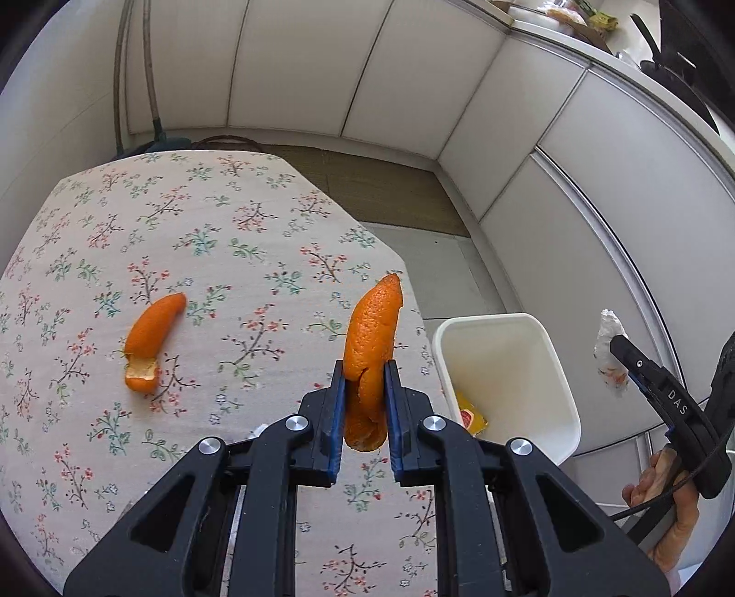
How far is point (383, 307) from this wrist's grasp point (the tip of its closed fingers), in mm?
33

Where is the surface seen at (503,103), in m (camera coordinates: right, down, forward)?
(0.413, -0.604, 0.638)

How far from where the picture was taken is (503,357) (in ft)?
1.47

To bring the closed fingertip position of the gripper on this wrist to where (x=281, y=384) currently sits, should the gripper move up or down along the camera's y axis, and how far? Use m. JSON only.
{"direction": "down", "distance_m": 0.036}

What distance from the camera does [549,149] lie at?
1.753 ft

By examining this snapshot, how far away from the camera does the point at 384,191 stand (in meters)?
0.88

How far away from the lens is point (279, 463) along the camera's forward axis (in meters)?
0.06

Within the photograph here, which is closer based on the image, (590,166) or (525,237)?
(590,166)

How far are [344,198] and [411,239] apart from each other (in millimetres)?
228

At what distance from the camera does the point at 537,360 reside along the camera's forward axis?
392 millimetres

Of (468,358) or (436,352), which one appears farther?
(468,358)

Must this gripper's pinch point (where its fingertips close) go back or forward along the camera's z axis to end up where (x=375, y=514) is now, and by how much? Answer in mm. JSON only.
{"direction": "forward", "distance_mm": 56}

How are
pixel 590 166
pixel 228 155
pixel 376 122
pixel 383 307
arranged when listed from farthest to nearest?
pixel 376 122
pixel 590 166
pixel 228 155
pixel 383 307

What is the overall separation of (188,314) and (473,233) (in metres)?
0.87

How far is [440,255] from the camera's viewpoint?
0.80m

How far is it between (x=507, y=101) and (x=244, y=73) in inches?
30.61

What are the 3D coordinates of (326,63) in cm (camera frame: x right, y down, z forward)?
(-11.8, -68.5, 59.9)

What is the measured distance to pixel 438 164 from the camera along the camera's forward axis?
1.02 metres

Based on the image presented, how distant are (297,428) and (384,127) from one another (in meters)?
0.99

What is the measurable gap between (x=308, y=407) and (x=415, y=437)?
3.6 cm

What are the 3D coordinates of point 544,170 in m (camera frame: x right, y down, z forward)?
(0.447, -0.331, 0.562)

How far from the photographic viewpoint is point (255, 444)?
6.7 cm

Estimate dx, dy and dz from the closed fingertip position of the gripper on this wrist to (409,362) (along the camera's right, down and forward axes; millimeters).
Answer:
(42, 26, 148)

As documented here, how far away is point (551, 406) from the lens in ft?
1.17

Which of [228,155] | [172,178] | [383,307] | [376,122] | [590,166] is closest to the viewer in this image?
[383,307]

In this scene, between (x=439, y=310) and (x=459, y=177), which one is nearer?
(x=439, y=310)
